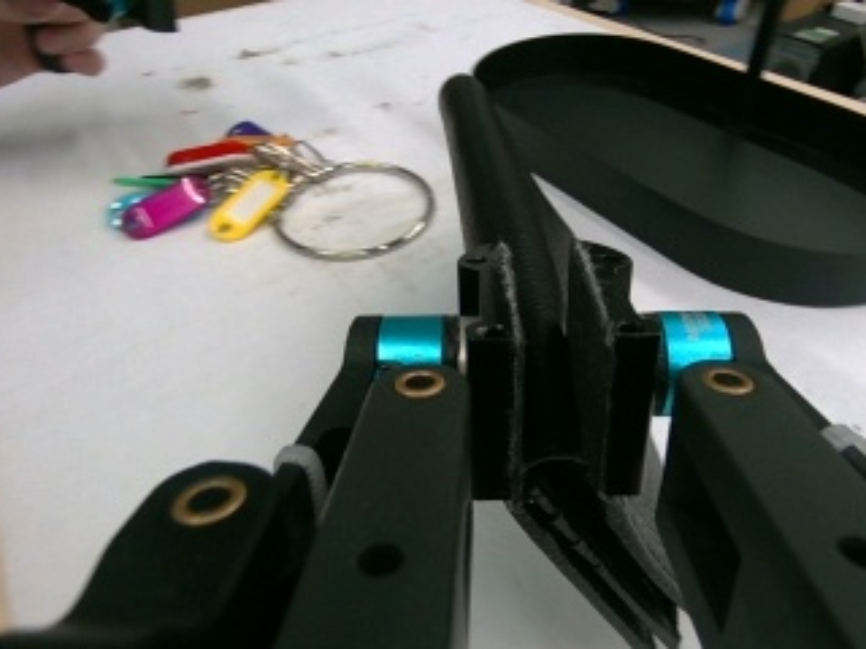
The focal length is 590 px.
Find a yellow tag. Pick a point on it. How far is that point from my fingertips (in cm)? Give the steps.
Where the fingertips would meet: pixel (538, 357), depth: about 11.2 cm
Yellow tag: pixel (239, 214), depth: about 29.7 cm
Ahead = object depth - fingertip depth = 29.7 - 11.2 = 18.5 cm
Right of the fingertips: about -13.7 cm
Down from the fingertips: about -6.1 cm
Straight-line distance = sqrt(ahead^2 + right^2 + down^2) = sqrt(18.5^2 + (-13.7)^2 + (-6.1)^2) = 23.8 cm
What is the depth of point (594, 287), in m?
0.095
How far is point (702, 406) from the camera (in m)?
0.070
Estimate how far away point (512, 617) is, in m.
0.162
